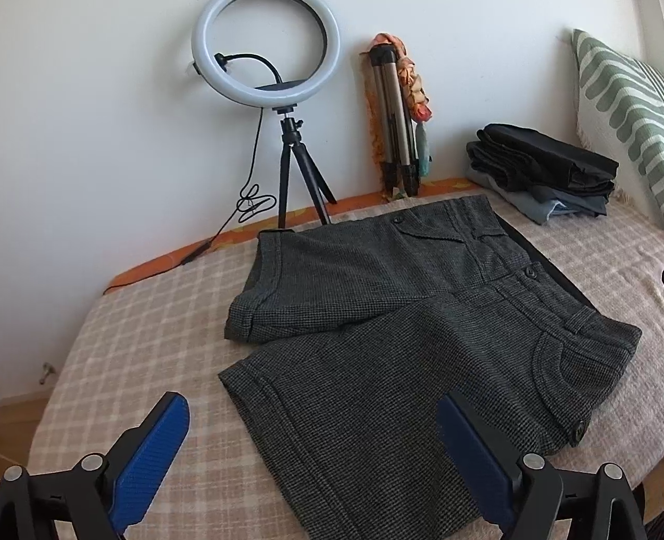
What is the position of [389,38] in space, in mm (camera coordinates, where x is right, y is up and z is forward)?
(106, 412, 454)

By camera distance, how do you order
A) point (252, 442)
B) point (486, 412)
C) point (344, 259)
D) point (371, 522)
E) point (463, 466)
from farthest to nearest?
point (344, 259), point (252, 442), point (486, 412), point (371, 522), point (463, 466)

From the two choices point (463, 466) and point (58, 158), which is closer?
point (463, 466)

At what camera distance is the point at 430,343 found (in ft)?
0.922

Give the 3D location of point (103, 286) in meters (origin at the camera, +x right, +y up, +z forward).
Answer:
(-0.553, -0.026, 0.637)

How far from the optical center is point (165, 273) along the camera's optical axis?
54.8 centimetres

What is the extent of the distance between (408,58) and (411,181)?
23.2 cm

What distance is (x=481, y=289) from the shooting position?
33.3 centimetres

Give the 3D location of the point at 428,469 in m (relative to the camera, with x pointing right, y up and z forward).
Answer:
(0.072, -0.141, 0.191)

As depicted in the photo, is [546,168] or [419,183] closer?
[546,168]

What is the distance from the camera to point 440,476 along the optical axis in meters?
0.181

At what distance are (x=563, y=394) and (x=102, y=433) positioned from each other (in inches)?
19.27

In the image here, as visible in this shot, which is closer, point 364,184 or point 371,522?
point 371,522

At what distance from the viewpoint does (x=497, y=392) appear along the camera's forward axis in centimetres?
20.4

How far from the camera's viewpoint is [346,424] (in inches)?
9.60

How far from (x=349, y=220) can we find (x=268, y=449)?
0.384 m

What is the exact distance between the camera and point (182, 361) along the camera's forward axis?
1.154ft

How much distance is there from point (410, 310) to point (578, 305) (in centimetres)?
20.9

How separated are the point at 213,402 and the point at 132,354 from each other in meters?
0.188

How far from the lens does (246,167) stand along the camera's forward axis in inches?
22.94

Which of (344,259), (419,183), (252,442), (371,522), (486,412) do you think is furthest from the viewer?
(419,183)

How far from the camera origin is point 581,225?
0.448m

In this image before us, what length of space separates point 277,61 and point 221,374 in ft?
1.668
